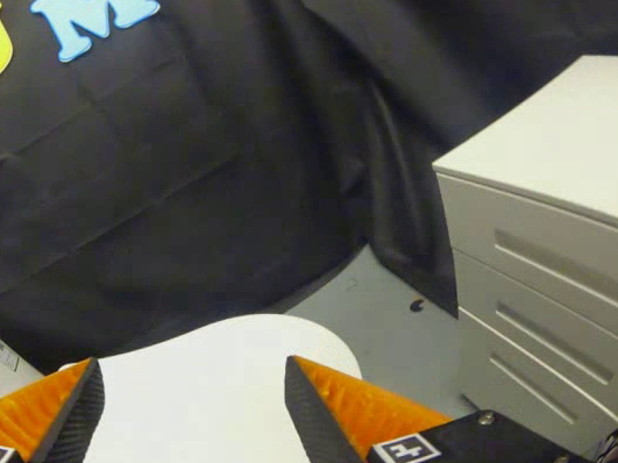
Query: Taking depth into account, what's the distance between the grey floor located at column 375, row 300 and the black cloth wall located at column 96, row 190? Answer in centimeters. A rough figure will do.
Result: 91 cm
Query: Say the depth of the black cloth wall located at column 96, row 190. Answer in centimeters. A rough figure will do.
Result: 98 cm
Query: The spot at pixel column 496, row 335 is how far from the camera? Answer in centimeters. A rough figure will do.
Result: 48 cm
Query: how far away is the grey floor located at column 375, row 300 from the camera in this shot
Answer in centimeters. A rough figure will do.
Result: 112 cm
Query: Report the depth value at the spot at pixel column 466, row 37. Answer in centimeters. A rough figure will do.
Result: 73 cm
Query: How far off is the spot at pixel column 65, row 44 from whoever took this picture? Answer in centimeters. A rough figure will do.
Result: 84 cm
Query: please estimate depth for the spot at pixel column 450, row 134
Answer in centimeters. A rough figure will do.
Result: 91 cm
